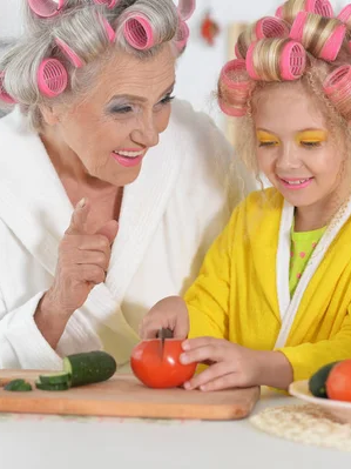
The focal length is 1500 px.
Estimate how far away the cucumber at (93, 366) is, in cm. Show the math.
Endpoints: (65, 370), (115, 360)
Physical size ≈ 6.2 cm
Size in pixels = sqrt((115 - 65)^2 + (370 - 360)^2) = 51 px
Depth = focal length * physical size / size in pixels = 1500 * 6.2 / 51 = 182.4 cm
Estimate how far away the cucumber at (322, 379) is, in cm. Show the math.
Endpoints: (334, 361), (322, 398)
Physical size ≈ 4.3 cm
Size in pixels = sqrt((334 - 322)^2 + (398 - 361)^2) = 39 px
Depth = focal length * physical size / size in pixels = 1500 * 4.3 / 39 = 165.4 cm
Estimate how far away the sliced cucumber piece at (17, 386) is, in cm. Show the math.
Endpoints: (3, 385), (32, 385)
Physical size ≈ 3.3 cm
Size in pixels = 32 - 3 = 29 px
Depth = focal length * physical size / size in pixels = 1500 * 3.3 / 29 = 170.7 cm
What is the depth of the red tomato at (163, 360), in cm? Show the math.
Endpoints: (130, 363), (197, 363)
Physical size ≈ 8.0 cm
Size in pixels = 197 - 130 = 67 px
Depth = focal length * physical size / size in pixels = 1500 * 8.0 / 67 = 179.1 cm
